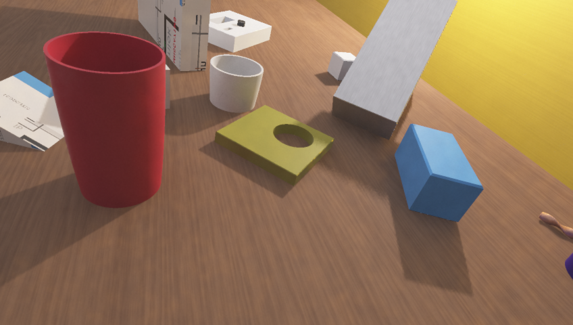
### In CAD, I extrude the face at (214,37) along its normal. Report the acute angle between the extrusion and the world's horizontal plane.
0 degrees

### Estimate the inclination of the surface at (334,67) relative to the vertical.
0 degrees

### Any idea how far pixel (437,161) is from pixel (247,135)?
0.143 metres

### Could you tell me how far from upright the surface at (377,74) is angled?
54 degrees

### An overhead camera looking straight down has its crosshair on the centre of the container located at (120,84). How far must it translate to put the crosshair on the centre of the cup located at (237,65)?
0.143 metres

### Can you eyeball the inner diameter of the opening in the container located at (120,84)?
0.048 metres

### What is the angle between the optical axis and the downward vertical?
54 degrees

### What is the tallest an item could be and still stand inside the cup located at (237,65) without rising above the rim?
0.032 metres

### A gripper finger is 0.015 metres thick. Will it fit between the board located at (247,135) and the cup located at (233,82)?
no

